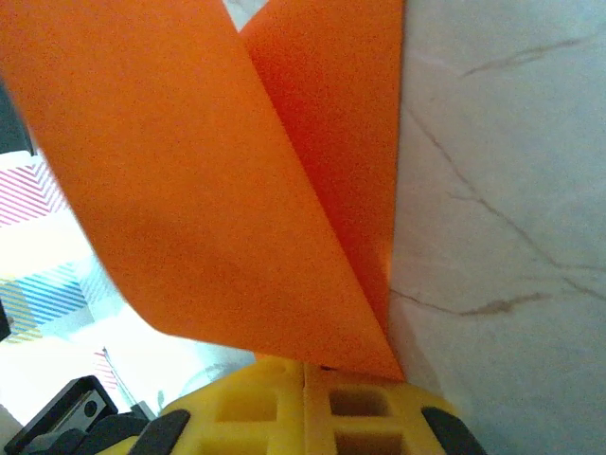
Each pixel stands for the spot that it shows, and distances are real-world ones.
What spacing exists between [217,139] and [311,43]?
22 millimetres

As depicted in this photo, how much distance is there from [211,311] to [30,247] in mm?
687

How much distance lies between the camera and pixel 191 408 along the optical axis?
0.065 meters

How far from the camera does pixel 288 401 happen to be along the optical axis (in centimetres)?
6.6

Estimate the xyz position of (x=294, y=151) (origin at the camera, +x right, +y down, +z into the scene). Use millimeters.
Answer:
(-1, -14, 66)

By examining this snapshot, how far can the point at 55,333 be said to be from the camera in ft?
2.099

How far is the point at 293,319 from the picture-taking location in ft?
0.230

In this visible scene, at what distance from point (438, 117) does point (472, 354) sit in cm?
3.6

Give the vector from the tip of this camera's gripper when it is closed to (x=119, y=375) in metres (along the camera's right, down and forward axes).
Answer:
(-0.281, 0.195, 0.484)

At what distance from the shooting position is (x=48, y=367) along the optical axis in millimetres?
637

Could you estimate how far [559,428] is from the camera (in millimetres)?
50

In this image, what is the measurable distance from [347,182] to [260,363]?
0.045 meters

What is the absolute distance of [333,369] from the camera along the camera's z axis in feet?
0.259

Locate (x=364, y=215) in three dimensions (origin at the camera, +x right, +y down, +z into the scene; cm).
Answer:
(1.1, -0.2, 6.4)

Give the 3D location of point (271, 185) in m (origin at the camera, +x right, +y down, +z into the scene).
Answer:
(-0.005, -0.008, 0.064)

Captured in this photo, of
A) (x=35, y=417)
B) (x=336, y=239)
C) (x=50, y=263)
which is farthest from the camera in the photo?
(x=50, y=263)

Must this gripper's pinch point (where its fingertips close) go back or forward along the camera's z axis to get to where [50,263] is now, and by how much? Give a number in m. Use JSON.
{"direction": "forward", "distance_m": 0.535}

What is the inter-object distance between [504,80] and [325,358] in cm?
5.4

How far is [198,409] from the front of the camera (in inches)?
2.54

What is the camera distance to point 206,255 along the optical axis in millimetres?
68

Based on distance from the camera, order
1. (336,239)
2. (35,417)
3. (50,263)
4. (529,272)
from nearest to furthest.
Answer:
(529,272)
(336,239)
(35,417)
(50,263)

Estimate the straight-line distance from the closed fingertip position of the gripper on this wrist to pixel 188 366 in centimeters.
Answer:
14.0

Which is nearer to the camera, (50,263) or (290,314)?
(290,314)

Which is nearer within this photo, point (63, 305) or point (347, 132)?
point (347, 132)

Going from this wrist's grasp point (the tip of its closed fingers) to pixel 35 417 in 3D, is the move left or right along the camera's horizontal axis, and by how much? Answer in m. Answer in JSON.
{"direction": "left", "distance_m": 0.098}
